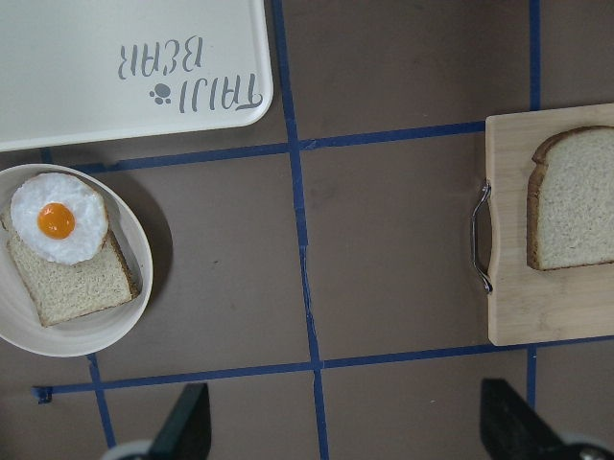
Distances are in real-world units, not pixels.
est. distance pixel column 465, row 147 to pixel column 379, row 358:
9.6 in
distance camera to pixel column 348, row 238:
18.2 in
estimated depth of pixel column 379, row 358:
19.4 in
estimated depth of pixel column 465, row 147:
17.4 in
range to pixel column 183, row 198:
17.9 in
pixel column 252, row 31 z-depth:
16.4 in
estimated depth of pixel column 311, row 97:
17.0 in
